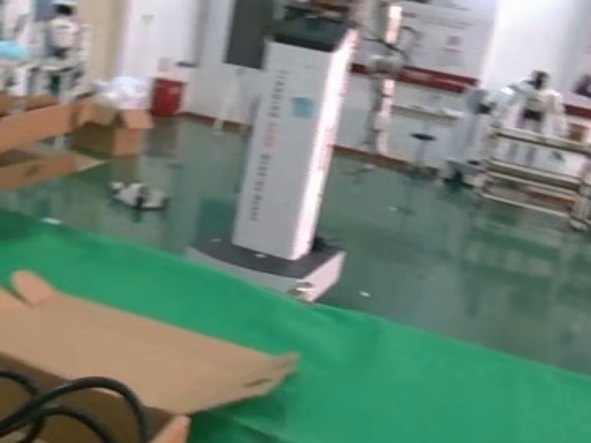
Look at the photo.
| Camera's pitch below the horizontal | 14° |
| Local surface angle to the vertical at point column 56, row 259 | 90° |
